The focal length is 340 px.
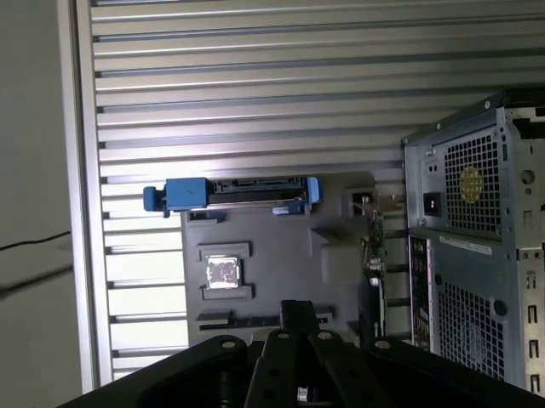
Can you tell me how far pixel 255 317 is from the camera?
371mm

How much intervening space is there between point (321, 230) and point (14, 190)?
1.263 m

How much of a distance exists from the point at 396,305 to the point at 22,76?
1409 mm

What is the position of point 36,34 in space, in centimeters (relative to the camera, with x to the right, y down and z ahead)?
(-82.7, -60.5, 116.3)

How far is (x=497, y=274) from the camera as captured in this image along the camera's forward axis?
22.8 centimetres

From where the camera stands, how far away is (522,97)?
0.209 m

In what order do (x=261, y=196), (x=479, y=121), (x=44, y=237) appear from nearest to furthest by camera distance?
(x=261, y=196) < (x=479, y=121) < (x=44, y=237)

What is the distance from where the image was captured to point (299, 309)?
14.6 cm

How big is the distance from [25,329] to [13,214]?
1.354ft

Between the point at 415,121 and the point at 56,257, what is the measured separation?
1.255 metres

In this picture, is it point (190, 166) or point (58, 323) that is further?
point (58, 323)

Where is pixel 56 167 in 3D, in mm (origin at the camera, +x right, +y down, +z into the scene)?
(-762, -140, 1175)

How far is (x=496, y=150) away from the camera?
223mm

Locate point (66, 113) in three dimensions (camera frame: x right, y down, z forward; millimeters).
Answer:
(-231, -105, 373)

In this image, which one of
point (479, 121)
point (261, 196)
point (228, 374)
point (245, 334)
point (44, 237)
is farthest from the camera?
point (44, 237)

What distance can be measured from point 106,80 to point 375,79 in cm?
30.4

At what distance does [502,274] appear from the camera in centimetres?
22.3

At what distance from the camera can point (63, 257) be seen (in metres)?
1.179

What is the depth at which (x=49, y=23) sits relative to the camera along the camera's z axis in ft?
3.815

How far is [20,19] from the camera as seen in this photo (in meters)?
1.160

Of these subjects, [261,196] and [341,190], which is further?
[341,190]

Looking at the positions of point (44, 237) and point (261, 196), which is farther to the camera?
point (44, 237)

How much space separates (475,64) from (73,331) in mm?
1384
